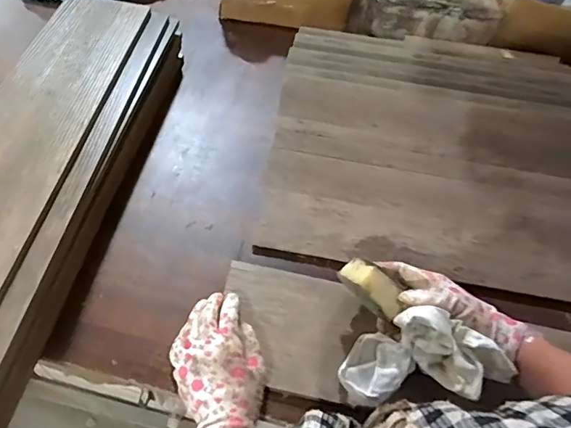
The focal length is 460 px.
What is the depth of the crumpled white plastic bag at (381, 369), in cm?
50.1
